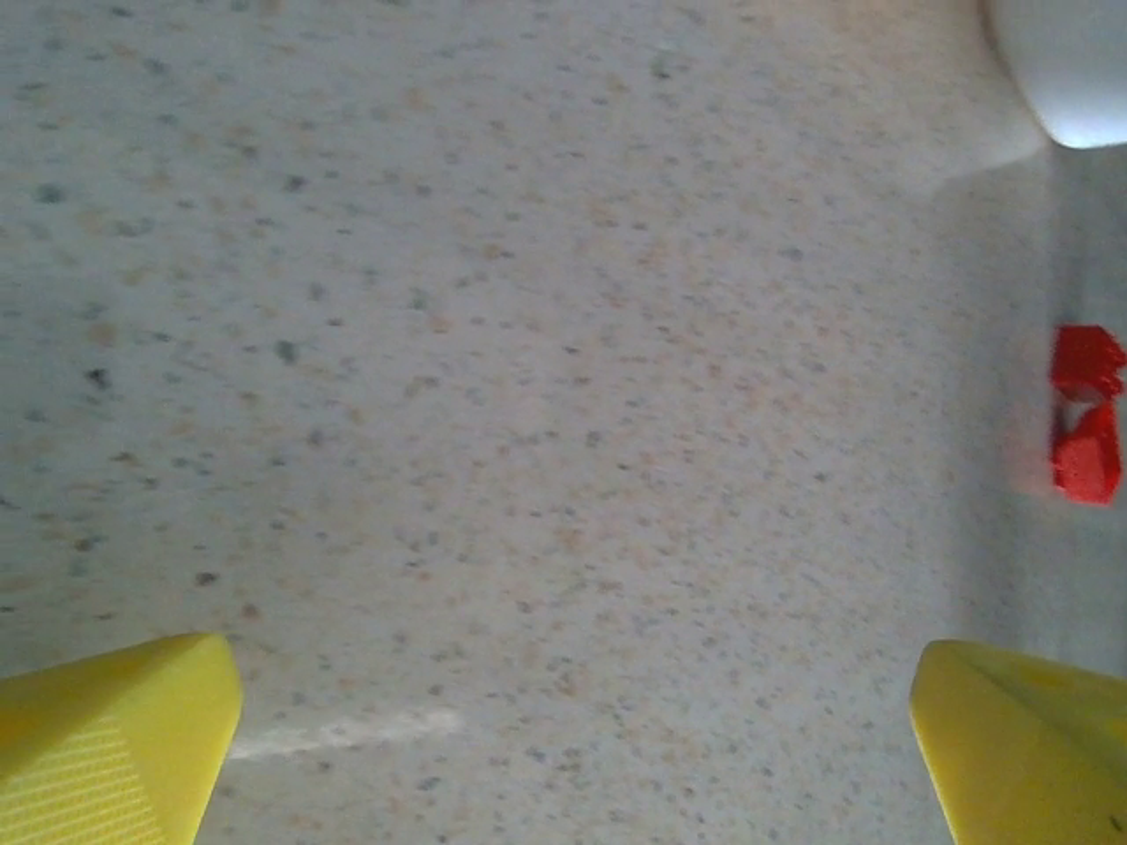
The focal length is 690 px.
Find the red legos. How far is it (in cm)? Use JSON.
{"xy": [1087, 433], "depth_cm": 36.5}
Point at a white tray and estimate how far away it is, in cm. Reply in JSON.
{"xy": [1066, 71], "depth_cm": 28.0}
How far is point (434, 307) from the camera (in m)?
0.135
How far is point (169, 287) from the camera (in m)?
0.106
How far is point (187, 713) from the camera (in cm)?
8.3
